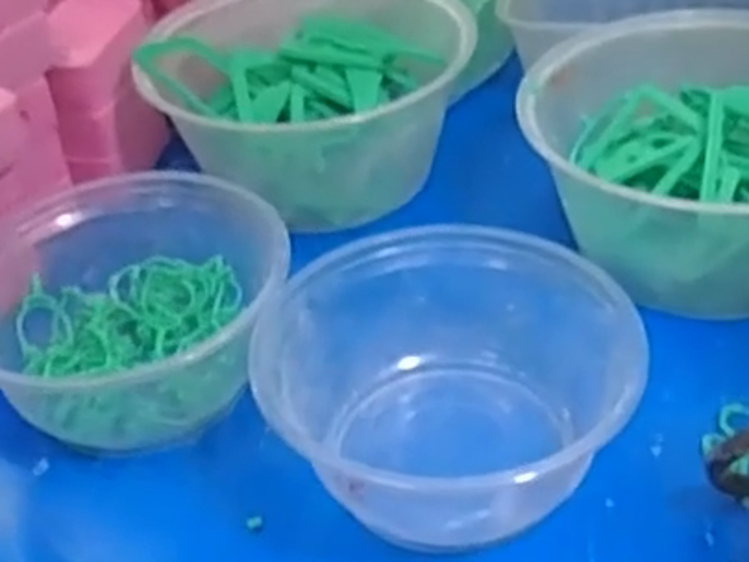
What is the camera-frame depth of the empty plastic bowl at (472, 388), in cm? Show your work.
Edges: (249, 388), (645, 388)
Actual size across the view ≈ 14.8 cm
Size in pixels = 645 - 249 = 396 px
Focal length ≈ 1100 px
Depth = focal length × actual size / size in pixels = 1100 × 14.8 / 396 = 41.1 cm
